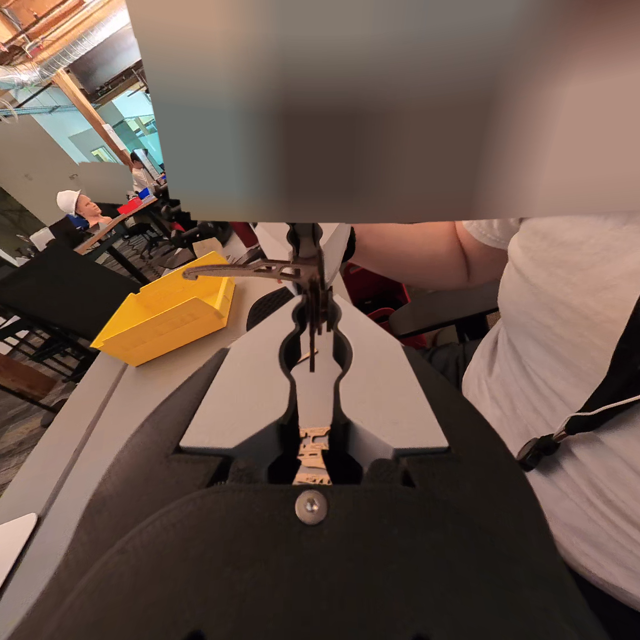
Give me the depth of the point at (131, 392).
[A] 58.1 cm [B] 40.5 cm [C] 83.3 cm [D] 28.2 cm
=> A
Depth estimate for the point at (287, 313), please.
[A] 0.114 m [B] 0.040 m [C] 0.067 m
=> A
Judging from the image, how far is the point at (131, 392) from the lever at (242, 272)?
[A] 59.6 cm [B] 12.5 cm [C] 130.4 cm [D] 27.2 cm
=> A
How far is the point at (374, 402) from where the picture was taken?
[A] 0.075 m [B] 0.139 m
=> A
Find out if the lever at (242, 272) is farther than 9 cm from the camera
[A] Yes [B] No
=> A
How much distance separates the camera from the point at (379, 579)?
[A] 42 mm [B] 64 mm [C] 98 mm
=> A
